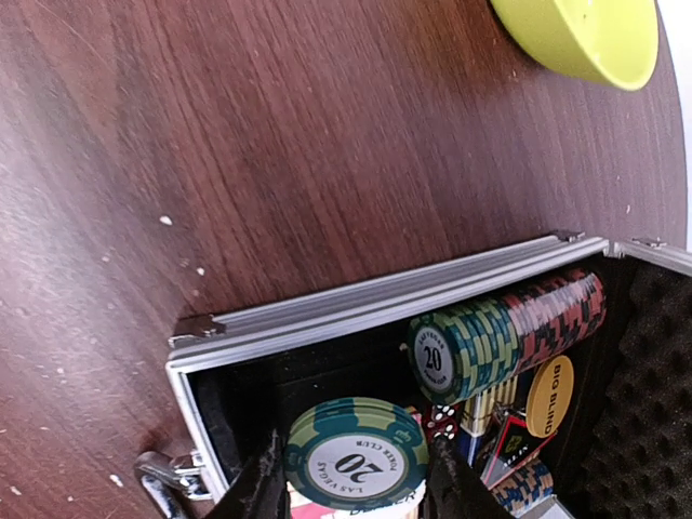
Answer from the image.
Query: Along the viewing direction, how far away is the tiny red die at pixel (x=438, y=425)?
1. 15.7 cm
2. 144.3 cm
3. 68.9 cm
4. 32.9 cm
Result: 1. 15.7 cm
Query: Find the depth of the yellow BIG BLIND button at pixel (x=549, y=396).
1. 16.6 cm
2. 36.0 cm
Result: 1. 16.6 cm
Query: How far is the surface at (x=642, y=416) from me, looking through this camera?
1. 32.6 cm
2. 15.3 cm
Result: 2. 15.3 cm
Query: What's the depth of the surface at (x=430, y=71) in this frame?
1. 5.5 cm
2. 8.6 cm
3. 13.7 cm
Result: 3. 13.7 cm
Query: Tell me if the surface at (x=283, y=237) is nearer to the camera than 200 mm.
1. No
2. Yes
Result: 2. Yes
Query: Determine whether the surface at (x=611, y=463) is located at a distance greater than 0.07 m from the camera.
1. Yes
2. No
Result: 1. Yes
